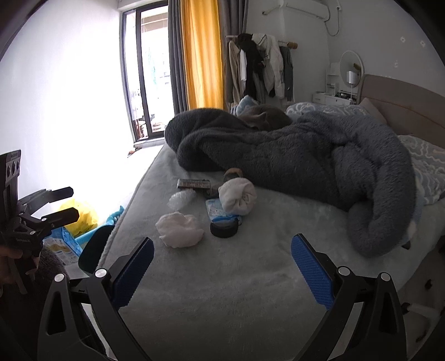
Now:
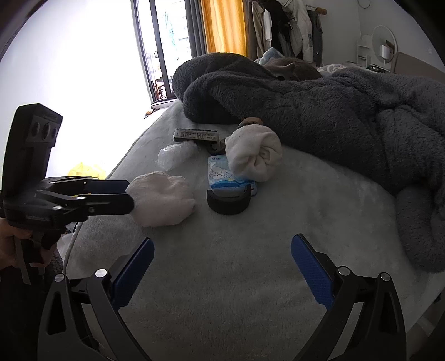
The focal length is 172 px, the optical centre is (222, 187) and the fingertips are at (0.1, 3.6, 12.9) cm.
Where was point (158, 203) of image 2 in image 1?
[183, 232]
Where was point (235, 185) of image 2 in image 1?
[228, 218]
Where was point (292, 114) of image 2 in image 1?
[263, 163]
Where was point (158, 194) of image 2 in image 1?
[182, 227]
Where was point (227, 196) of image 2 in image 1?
[223, 226]
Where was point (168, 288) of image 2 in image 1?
[195, 283]
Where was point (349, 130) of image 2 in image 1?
[306, 170]
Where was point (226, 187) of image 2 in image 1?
[222, 220]
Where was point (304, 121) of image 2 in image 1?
[272, 168]
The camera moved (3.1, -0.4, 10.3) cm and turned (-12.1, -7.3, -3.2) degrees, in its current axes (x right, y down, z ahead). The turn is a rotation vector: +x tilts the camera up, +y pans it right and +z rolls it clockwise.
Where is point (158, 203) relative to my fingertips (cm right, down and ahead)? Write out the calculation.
In image 1: (183, 232)
Lens distortion: small
With the camera's turn undone = (183, 232) rotated by (12.1, 7.3, 3.2) degrees = (205, 193)
Parallax in x = 205 − 158 = 47 px
Pixels from centre = 205 − 222 = -17 px
Depth = (focal length × move right − pixels from centre × move ahead) / parallax = (172 × 3.1 − (-17) × 10.3) / 47 = (533.2 − (-175.1)) / 47 = 708.3 / 47 = 15.1 cm
Right of the camera ≈ -5.9 cm
Down from the camera ≈ 1.5 cm
From the fingertips = (right, down, depth) − fingertips = (-5.9, 1.5, 15.1) − (0.1, 3.6, 12.9) = (-6.0, -2.1, 2.2) cm
If I closed now, would that point be between the fingertips? no
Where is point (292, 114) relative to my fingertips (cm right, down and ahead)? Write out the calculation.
In image 1: (263, 163)
Lens distortion: too large to triangulate
Estimated depth ≈ 25.9 cm
Right of the camera ≈ 12.2 cm
Down from the camera ≈ -12.5 cm
From the fingertips = (right, down, depth) − fingertips = (12.2, -12.5, 25.9) − (0.1, 3.6, 12.9) = (12.1, -16.1, 13.0) cm
If I closed now, would that point be between the fingertips? no
